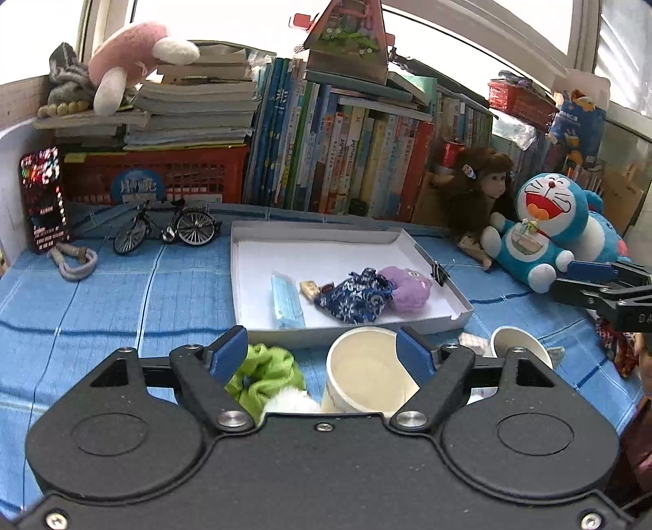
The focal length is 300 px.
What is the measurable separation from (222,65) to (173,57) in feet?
0.273

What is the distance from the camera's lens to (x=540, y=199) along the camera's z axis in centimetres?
47.8

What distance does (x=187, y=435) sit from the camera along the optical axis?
0.164ft

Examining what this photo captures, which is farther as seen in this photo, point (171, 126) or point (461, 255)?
point (461, 255)

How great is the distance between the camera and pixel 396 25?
1.918 feet

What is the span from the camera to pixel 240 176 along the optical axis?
484mm

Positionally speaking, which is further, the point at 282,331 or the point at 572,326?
the point at 572,326

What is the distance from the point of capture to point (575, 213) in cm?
42.0

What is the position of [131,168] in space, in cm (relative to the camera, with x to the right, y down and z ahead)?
(-32.0, -14.6, 41.8)

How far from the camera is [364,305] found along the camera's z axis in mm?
345

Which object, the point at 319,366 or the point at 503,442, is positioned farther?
the point at 319,366

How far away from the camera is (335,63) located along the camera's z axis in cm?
47.5

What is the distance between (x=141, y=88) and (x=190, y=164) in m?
0.155

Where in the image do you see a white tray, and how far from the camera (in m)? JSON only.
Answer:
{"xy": [448, 287], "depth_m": 0.419}

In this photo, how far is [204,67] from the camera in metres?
0.386

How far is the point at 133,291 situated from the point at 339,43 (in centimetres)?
55.7

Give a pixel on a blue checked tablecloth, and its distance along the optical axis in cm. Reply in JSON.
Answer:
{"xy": [102, 310], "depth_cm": 28.1}

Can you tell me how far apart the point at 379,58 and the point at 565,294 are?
643mm

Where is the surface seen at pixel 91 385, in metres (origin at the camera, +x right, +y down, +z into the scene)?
(-0.068, 0.037, 0.063)
